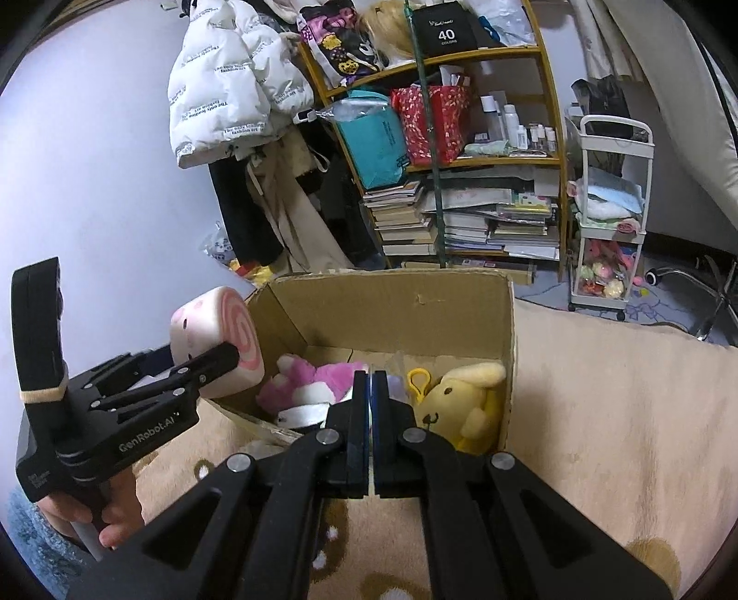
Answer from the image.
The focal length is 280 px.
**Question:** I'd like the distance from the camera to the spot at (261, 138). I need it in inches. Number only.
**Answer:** 29.9

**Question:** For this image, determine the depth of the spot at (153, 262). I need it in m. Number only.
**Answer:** 0.898

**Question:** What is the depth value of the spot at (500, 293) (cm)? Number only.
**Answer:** 20.6

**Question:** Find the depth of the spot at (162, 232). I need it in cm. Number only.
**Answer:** 89.7

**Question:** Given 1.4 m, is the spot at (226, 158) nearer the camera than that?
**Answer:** Yes.

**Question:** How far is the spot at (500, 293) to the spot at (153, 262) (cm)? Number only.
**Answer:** 119.7

